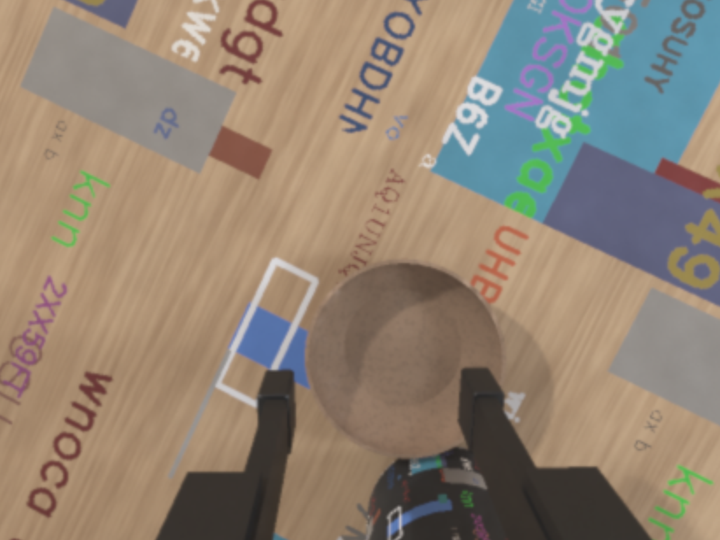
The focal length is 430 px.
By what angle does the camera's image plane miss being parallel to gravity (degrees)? 84
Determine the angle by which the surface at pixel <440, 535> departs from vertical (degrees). 0
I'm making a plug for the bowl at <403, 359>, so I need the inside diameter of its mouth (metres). 0.084
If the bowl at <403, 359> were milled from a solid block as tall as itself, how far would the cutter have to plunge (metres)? 0.018
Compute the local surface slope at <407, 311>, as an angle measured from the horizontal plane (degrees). 0
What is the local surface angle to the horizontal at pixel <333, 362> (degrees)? 33
